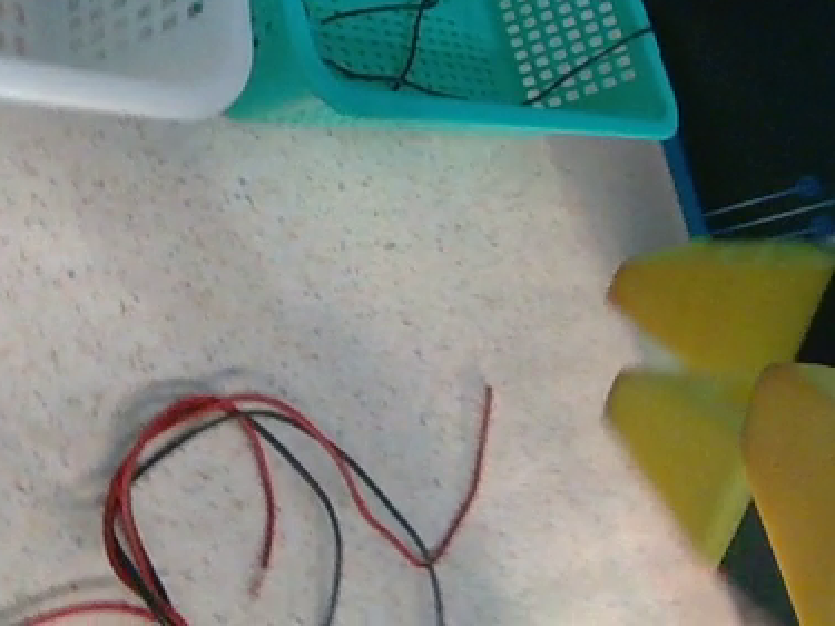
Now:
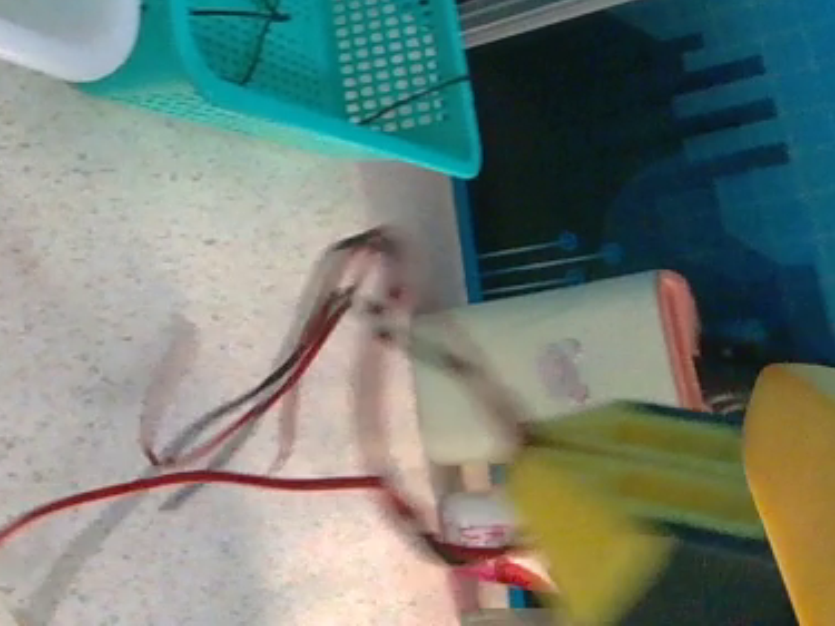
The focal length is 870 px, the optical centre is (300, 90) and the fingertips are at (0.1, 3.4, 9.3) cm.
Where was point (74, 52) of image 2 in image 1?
[188, 96]
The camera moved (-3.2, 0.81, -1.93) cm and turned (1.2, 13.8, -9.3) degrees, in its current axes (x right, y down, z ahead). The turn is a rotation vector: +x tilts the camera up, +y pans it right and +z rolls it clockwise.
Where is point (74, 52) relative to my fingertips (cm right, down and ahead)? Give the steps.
Same point in image 1: (188, 96)
Lens distortion: small
With the camera's turn undone = (188, 96) rotated by (-1.2, -13.8, 9.3) degrees = (-36, 78)
Disparity in x = -36 - 74 = -110 px
Pixels from centre = -36 - 300 = -336 px
Depth = (focal length · move right - pixels from centre · move ahead) / disparity = (870 · (-3.2) - (-336) · (-1.93)) / (-110) = (-2784 - 648.48) / (-110) = -3432.48 / (-110) = 31.2 cm
Right of the camera = (x - centre x) · depth / focal length = (74 - 300) · 31.2 / 870 = -8.1 cm
Down from the camera = (y - centre y) · depth / focal length = (52 - 90) · 31.2 / 870 = -1.4 cm
Offset = (right, down, depth) - fingertips = (-8.1, -1.4, 31.2) - (0.1, 3.4, 9.3) = (-8.2, -4.8, 21.9) cm
Would closing now pinch that exact spot? no
